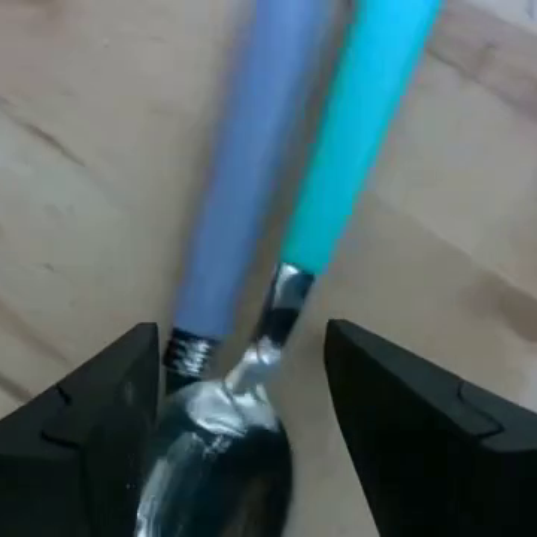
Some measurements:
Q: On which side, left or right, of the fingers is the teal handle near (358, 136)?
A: right
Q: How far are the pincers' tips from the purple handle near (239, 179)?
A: approximately 39 millimeters
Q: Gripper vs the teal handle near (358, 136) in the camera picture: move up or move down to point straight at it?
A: up
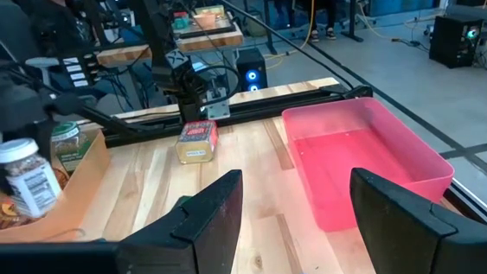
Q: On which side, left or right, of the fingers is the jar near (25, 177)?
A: left
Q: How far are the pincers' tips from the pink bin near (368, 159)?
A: approximately 442 millimeters
